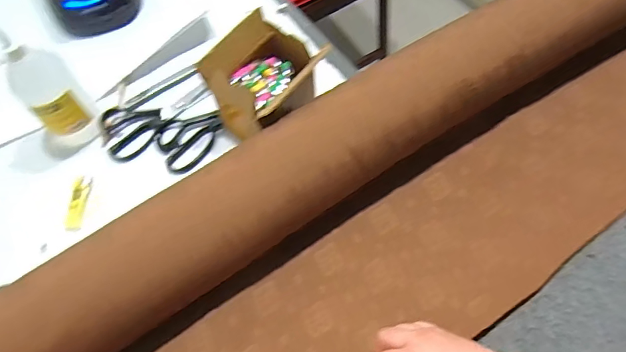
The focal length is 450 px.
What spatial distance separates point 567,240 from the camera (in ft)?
1.872

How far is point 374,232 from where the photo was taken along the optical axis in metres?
0.575

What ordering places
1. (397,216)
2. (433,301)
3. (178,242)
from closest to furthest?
(178,242) < (433,301) < (397,216)

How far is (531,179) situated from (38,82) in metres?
0.661

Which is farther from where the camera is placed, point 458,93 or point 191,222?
point 458,93

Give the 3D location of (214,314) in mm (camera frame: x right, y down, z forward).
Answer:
(-116, 164, 530)

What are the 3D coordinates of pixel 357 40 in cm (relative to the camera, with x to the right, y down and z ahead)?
(16.3, -50.2, 165.9)

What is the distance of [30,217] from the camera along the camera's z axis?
23.94 inches

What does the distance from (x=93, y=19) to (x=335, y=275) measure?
1.880ft

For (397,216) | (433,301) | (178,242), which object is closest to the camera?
(178,242)

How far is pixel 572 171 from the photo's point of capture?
611 millimetres

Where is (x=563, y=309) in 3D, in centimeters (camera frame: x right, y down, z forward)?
(30.1, 16.1, 53.9)

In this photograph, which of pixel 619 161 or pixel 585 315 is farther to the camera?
pixel 619 161

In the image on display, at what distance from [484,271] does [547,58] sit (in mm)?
301

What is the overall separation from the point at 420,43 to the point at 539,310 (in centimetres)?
35.6

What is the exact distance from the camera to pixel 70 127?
609 millimetres

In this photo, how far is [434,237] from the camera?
0.576m

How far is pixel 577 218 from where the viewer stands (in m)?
0.584

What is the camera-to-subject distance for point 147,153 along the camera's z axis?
64.5cm

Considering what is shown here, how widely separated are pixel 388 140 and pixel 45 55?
451mm

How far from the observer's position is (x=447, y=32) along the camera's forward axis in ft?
1.841

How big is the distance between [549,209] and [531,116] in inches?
5.89

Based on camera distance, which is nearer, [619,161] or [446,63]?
[446,63]
